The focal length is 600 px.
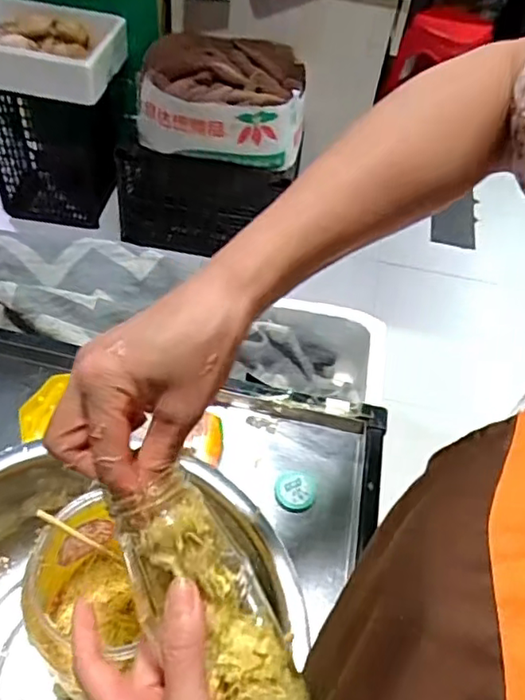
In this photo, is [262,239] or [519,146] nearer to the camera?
[262,239]

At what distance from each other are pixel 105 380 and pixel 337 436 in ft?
1.828

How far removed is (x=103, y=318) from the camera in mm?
1208

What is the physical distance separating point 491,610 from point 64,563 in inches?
16.88

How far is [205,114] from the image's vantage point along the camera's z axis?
5.883 feet

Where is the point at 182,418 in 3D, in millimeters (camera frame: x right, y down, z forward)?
(-39, 33, 293)

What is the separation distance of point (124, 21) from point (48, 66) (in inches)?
10.89

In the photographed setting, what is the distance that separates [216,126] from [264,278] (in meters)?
1.661

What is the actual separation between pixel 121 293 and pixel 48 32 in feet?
3.355

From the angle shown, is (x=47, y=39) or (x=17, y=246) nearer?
(x=17, y=246)

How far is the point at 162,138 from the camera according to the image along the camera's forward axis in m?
1.889

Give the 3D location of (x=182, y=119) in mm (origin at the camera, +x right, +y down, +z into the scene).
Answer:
(-241, -690, 1809)

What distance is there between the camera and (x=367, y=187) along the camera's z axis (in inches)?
12.95

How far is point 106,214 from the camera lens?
2236mm

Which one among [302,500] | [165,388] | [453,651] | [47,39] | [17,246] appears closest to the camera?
[453,651]

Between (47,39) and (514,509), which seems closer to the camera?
(514,509)

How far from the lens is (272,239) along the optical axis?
0.986 ft

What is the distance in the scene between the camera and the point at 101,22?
186.6cm

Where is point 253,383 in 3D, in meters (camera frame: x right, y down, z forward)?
(-0.013, 0.045, 0.795)

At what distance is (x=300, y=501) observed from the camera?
2.383ft

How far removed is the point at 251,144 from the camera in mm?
1881

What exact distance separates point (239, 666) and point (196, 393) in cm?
14.1

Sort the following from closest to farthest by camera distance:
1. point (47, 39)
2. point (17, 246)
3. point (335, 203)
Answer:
1. point (335, 203)
2. point (17, 246)
3. point (47, 39)
